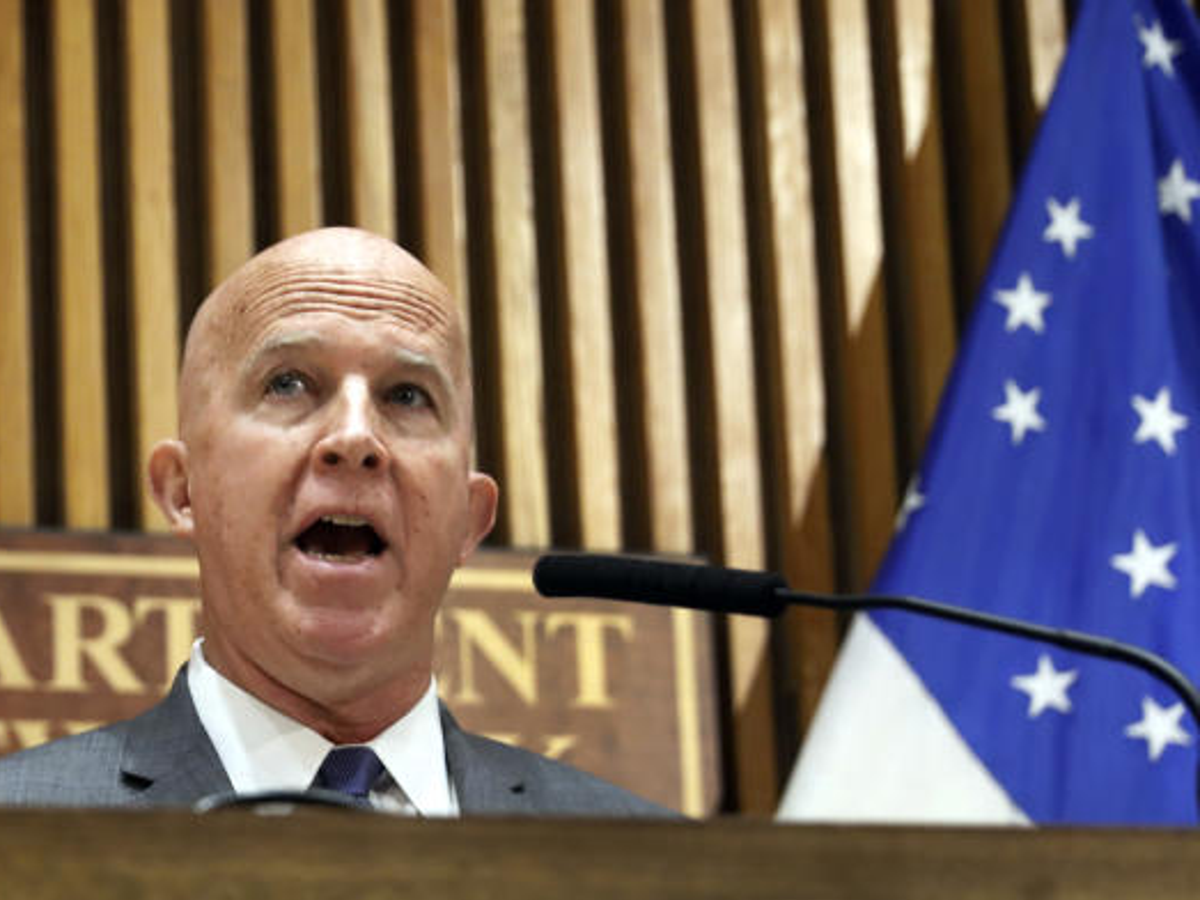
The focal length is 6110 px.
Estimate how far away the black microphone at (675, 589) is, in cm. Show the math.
Edge pixels: (532, 571), (788, 594)
Actual size parallel to the image plane ≈ 10.8 cm
Size in the image = √((788 − 532)² + (594 − 571)²) = 257 px
Distance from the camera = focal length × actual size ÷ size in the image = 6110 × 10.8 ÷ 257 = 256.8 cm
